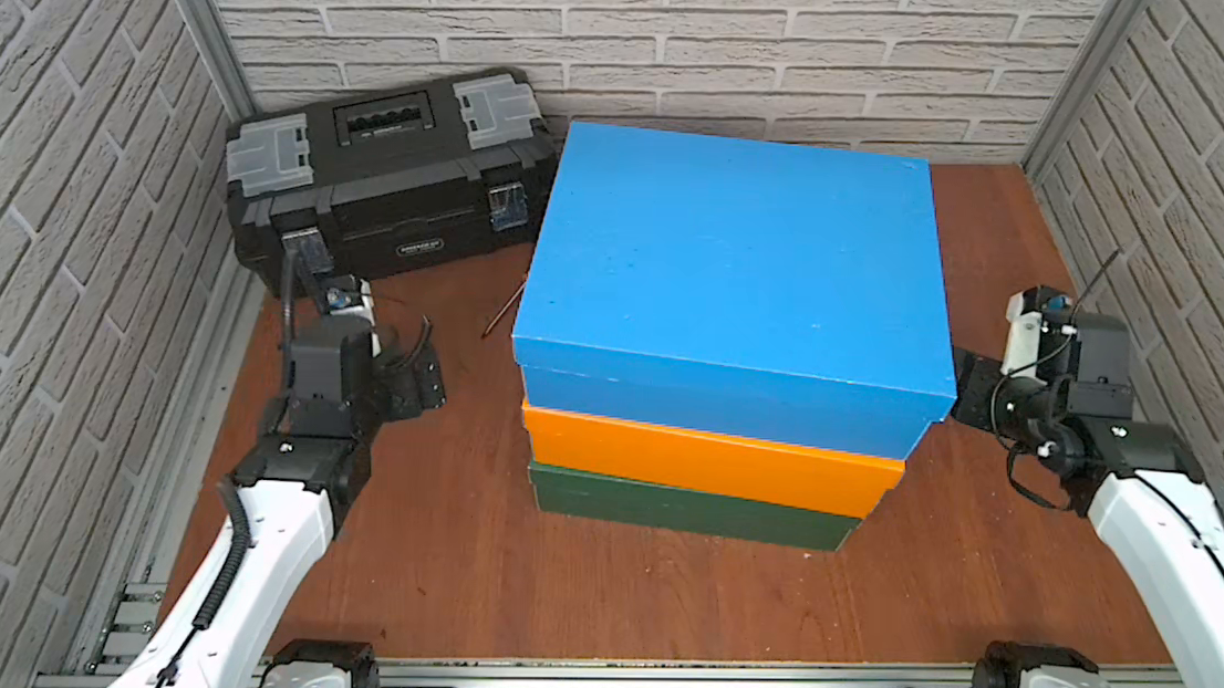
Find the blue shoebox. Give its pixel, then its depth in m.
(638, 315), 0.633 m
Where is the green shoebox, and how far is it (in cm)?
(563, 492), 81.3 cm
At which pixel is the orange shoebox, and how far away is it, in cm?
(739, 467), 68.2 cm
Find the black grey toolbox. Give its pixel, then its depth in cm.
(479, 149), 100.2 cm
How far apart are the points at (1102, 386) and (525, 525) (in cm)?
58.0
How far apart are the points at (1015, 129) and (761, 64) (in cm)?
42.8
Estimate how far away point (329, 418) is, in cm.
64.1
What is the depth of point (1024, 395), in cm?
70.5
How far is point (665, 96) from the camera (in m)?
1.183
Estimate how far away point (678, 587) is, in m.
0.846
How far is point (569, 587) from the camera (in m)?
0.847
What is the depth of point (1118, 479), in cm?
54.9
